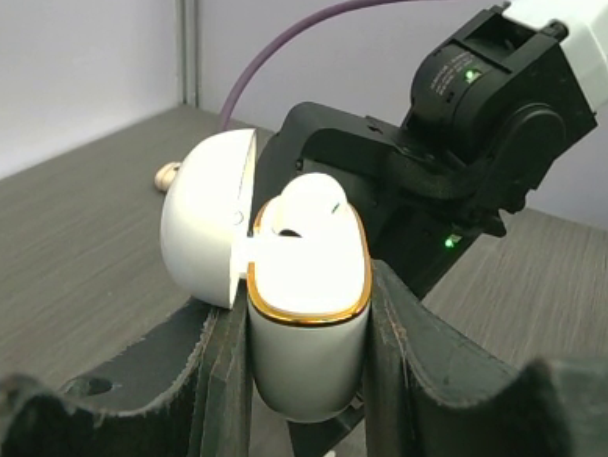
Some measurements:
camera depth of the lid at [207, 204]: 4 inches
